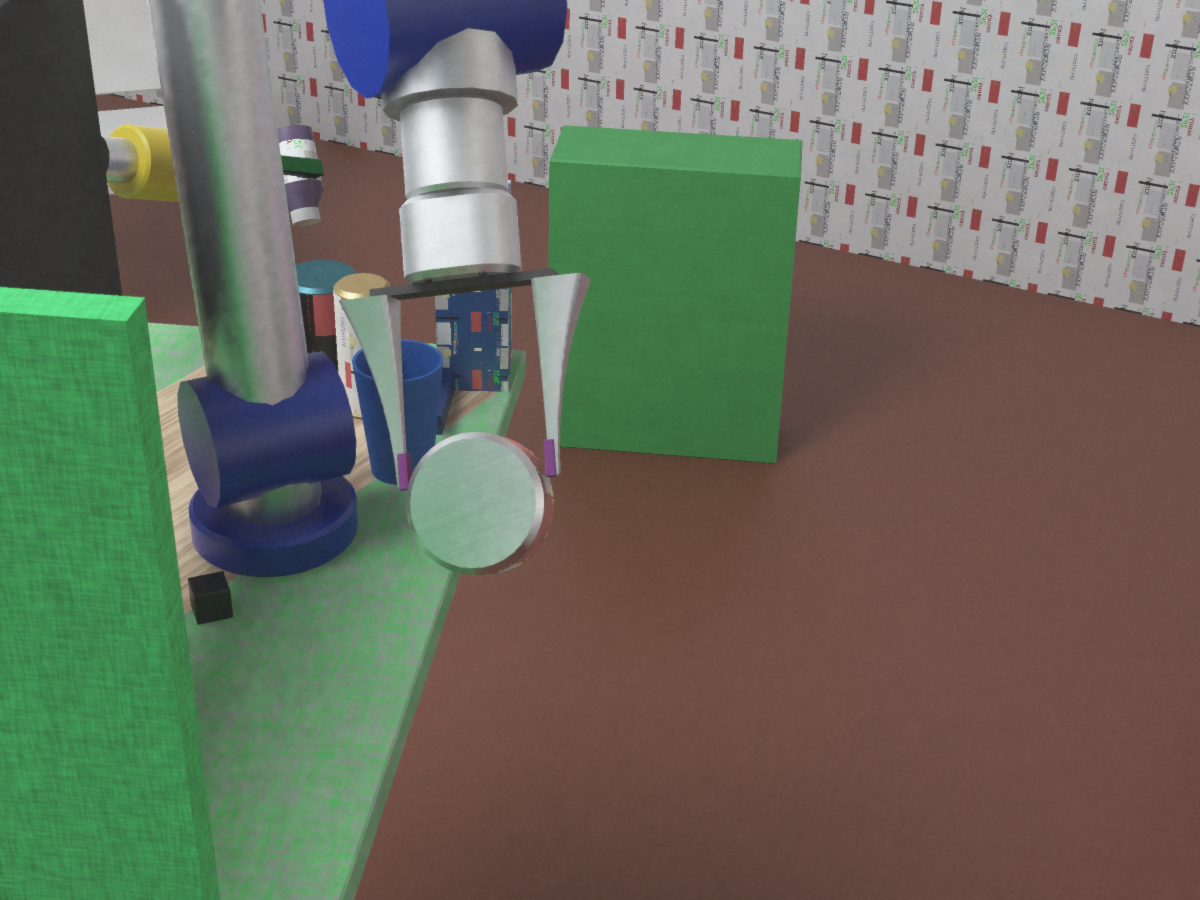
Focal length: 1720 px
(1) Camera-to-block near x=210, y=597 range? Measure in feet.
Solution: 4.5 ft
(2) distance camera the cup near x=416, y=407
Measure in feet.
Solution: 5.0 ft
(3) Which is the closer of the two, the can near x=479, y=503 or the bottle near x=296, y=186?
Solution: the can
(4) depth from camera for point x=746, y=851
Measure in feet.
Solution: 8.1 ft
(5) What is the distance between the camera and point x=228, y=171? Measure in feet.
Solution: 4.3 ft
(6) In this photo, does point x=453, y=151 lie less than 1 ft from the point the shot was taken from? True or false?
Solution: false
